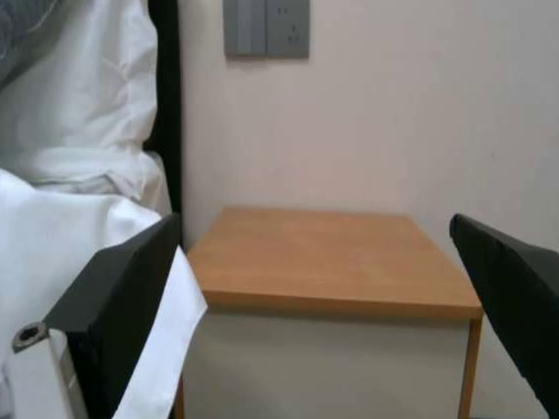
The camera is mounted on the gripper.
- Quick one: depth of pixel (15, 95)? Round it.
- Approximately 17 inches.
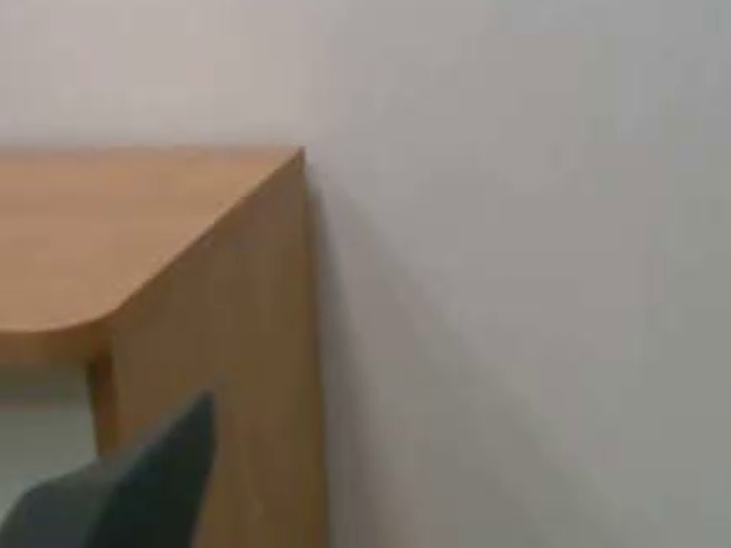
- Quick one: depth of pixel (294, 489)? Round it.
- Approximately 24 inches.
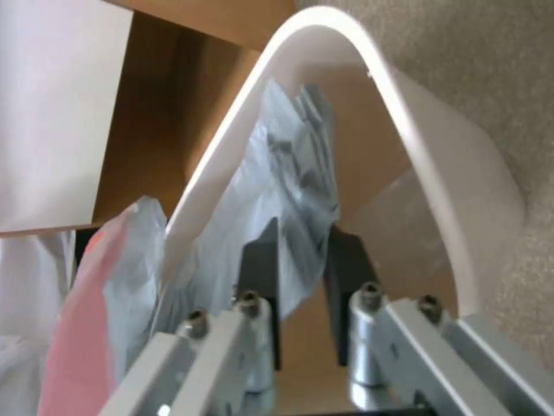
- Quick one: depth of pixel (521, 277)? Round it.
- Approximately 11 inches.
